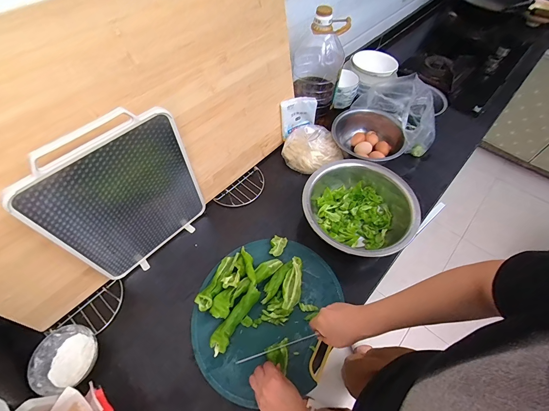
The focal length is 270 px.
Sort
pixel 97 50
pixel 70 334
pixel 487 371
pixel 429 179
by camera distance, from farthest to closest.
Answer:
1. pixel 429 179
2. pixel 70 334
3. pixel 97 50
4. pixel 487 371

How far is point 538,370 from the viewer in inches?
8.54

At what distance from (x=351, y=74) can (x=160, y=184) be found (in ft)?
2.46

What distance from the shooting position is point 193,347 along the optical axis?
58.0 cm

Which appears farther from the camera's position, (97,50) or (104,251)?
(104,251)

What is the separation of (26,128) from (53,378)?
47.8 cm

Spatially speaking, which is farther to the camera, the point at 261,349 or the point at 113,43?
the point at 261,349

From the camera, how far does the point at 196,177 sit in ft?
2.28

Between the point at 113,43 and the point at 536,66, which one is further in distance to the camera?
the point at 536,66

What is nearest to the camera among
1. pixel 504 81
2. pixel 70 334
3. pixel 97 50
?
pixel 97 50

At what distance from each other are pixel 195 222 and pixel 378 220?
0.50 m

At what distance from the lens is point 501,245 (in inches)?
65.68

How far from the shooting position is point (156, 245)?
70.1 cm

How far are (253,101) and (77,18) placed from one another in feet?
1.34

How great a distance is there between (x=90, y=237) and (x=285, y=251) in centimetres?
43.3

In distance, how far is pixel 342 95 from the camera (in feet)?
3.12

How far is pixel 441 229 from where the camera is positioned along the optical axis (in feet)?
5.11

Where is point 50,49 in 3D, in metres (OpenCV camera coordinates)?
(-0.345, -0.241, 0.420)

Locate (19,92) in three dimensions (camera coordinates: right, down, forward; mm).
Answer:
(-389, -172, 415)

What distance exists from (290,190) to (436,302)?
20.10 inches

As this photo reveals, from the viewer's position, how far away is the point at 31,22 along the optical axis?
0.39m

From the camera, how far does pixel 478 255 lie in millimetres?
1512

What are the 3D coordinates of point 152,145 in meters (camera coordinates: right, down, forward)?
(-0.230, -0.114, 0.514)
